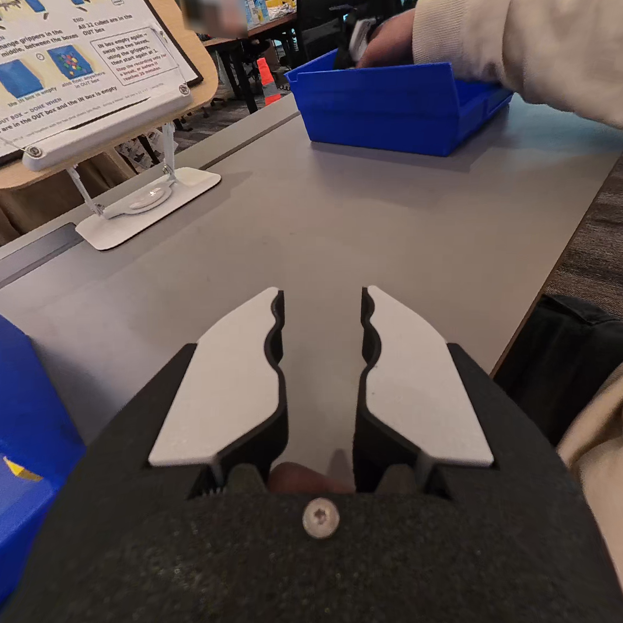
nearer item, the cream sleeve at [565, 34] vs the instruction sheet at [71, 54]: the cream sleeve
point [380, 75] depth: 0.360m
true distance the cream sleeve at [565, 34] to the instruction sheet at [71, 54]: 0.526m
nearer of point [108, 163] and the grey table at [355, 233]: the grey table at [355, 233]
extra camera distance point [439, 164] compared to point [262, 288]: 0.073m
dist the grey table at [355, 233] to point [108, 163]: 1.752m
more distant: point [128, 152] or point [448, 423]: point [128, 152]
